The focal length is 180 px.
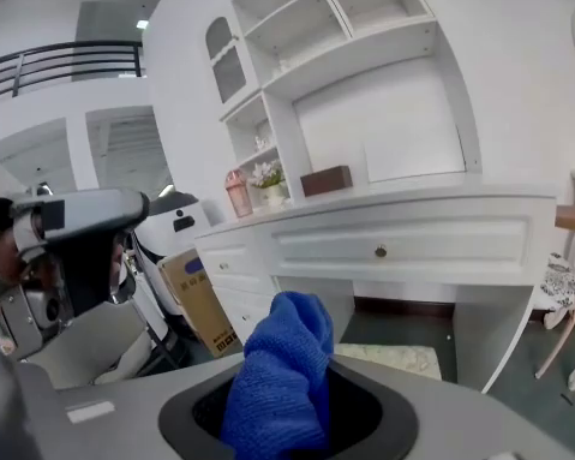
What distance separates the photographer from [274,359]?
2.46 inches

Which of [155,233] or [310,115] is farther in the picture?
[155,233]

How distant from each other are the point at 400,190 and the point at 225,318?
3.778 ft

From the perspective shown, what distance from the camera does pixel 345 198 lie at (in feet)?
1.032

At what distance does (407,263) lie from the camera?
28.0 centimetres

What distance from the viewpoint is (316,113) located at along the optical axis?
863 millimetres

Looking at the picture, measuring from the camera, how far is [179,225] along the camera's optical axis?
3.964 feet

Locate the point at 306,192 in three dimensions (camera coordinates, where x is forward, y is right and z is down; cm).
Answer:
(87.9, 9.2, -18.2)

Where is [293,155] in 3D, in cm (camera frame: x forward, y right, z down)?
(84.5, 2.7, -35.3)

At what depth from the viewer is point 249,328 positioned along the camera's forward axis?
0.691 meters

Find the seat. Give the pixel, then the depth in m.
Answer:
(391, 360), 0.279 m

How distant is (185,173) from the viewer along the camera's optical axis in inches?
67.27

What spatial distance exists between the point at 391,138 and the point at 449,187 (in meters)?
0.631

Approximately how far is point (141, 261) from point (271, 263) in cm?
137.7

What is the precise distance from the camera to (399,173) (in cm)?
71.3

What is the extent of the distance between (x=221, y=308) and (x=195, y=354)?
44.7cm

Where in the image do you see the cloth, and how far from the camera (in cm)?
(280, 396), 4.7 cm

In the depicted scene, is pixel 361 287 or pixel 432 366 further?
pixel 361 287

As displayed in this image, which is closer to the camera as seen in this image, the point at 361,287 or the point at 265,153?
the point at 265,153
